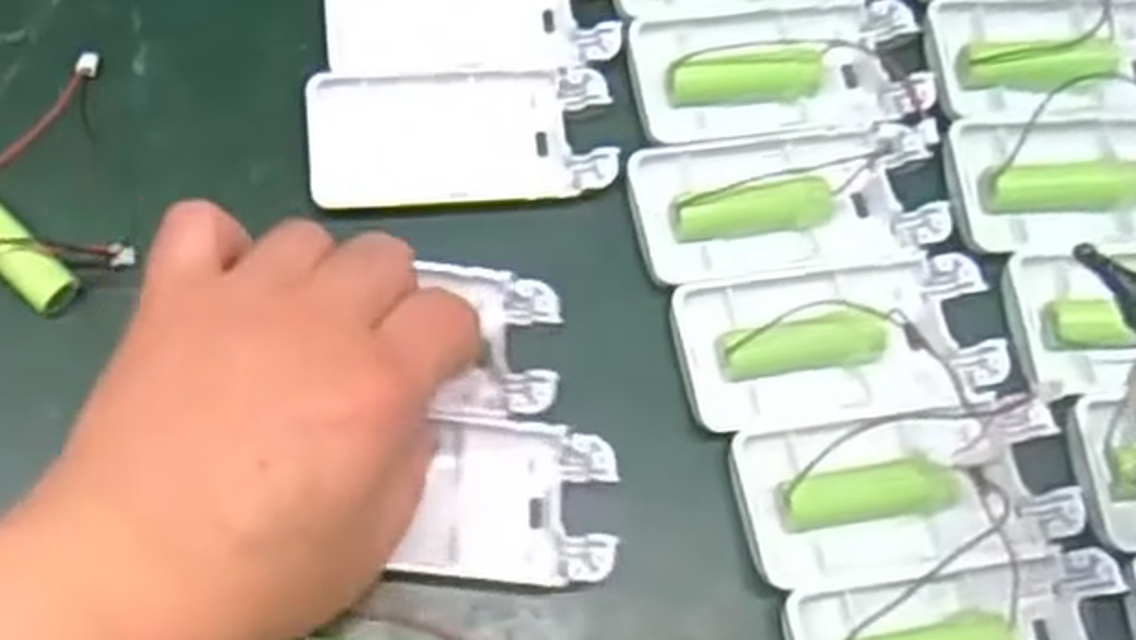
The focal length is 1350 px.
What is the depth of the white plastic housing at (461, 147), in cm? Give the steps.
Edges: (308, 159), (618, 151)
Actual span: about 9.7 cm
Span in the image = sqrt((618 - 308)^2 + (159 - 151)^2) = 310 px
Distance = focal length * actual span / span in the image = 1350 * 9.7 / 310 = 42.2 cm
